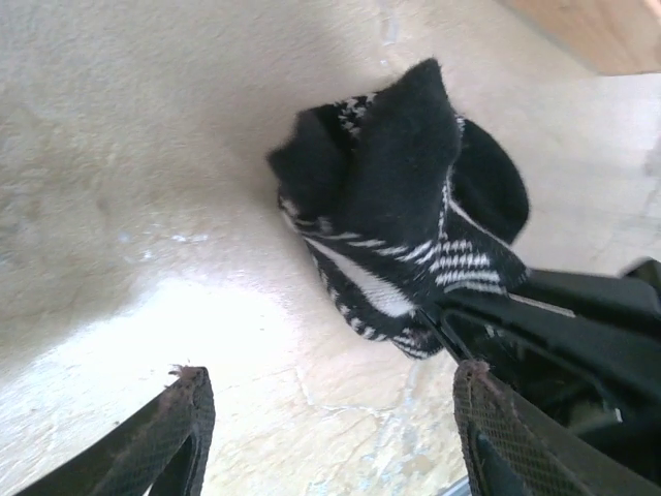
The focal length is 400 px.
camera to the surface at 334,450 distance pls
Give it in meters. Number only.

0.189

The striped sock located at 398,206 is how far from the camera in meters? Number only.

0.098

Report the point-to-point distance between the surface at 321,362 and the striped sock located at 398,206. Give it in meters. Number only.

0.095

